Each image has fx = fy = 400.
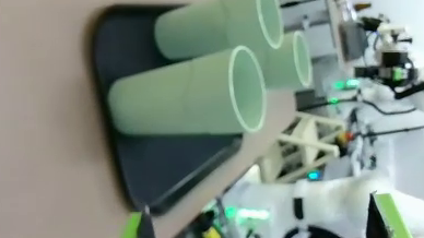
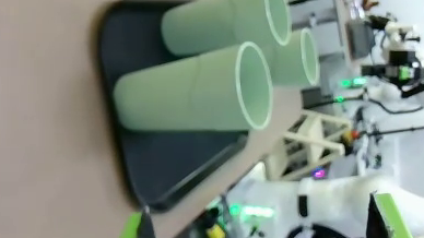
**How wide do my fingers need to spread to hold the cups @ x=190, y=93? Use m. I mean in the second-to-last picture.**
Looks like 0.075 metres.

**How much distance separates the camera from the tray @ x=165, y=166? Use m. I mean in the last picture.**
0.500 metres, roughly.

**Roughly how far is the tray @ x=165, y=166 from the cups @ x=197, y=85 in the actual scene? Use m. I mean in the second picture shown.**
My estimate is 0.174 metres.

